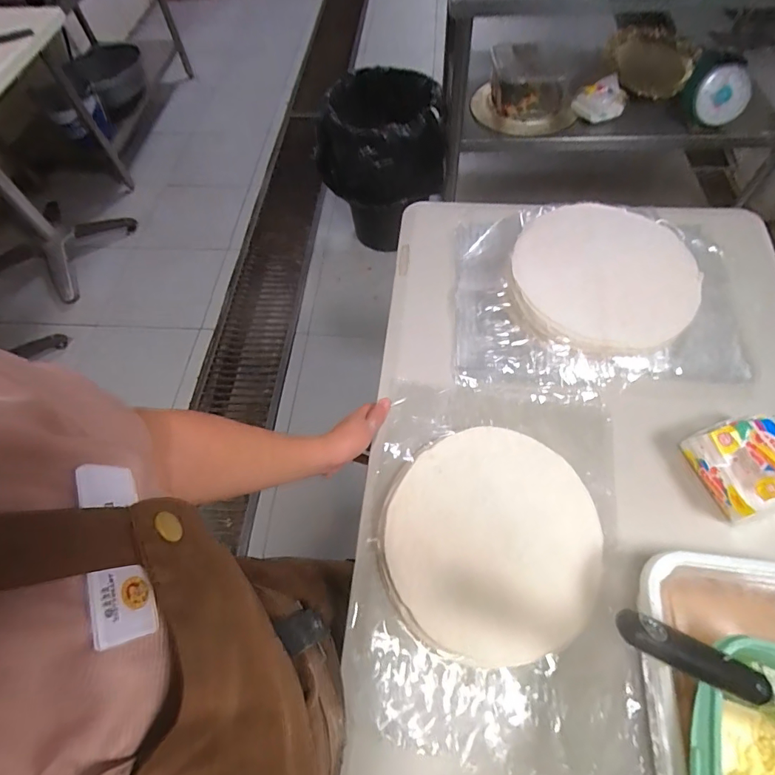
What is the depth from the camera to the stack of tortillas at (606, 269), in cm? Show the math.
Opposite edges: (512, 278), (703, 278)
Actual size parallel to the image plane ≈ 27.9 cm
Size in pixels = 703 - 512 = 191 px
Focal length ≈ 450 px
Depth = focal length · actual size / size in pixels = 450 · 27.9 / 191 = 65.7 cm
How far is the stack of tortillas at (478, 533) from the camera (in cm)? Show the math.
Opposite edges: (492, 426), (492, 668)
Actual size parallel to the image plane ≈ 27.9 cm
Size in pixels = 668 - 426 = 242 px
Depth = focal length · actual size / size in pixels = 450 · 27.9 / 242 = 51.9 cm
